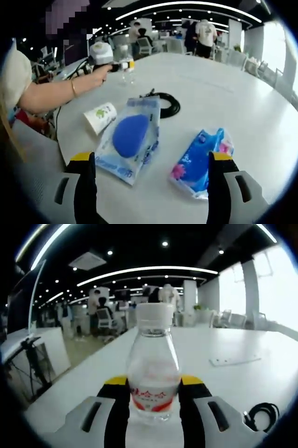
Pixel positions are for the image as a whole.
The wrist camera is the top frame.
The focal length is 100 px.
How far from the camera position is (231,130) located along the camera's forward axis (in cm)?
19.4

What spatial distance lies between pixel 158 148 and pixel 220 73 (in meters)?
0.60

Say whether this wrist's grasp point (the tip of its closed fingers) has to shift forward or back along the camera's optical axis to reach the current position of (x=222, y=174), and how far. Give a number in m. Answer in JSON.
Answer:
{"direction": "back", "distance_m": 0.077}

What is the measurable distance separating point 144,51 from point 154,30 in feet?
3.86

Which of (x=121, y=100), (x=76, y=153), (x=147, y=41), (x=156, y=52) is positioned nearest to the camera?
(x=76, y=153)

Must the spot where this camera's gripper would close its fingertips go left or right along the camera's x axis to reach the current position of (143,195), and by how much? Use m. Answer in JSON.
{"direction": "left", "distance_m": 0.025}

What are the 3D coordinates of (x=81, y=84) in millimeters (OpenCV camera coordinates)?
(-200, -74, 225)

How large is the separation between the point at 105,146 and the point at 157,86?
291 mm

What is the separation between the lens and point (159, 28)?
8.309 feet

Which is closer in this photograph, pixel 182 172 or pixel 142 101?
pixel 182 172

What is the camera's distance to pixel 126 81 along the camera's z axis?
0.45 meters

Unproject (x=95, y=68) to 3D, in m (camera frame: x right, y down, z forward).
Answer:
(-0.176, -0.133, 0.258)

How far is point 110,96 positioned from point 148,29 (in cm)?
381.5

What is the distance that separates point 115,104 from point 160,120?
167 mm

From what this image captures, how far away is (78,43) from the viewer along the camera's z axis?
1.408ft

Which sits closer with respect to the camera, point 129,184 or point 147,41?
point 129,184

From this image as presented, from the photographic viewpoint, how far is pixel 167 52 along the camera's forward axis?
3.238 feet

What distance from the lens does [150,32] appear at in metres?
2.85

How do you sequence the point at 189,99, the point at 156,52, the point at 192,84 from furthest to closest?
the point at 156,52 > the point at 192,84 > the point at 189,99

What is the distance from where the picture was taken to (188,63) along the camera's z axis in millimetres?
603

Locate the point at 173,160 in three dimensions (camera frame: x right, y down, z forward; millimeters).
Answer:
(44, 97, 170)

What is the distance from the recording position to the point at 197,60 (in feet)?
2.28

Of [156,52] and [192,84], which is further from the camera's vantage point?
[156,52]

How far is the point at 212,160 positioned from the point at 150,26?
13.532 ft

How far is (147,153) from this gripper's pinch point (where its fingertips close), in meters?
0.06

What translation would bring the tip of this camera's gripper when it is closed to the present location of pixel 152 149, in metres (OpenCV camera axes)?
(-0.009, 0.022, 0.056)

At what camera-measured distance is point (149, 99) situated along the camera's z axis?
0.26 m
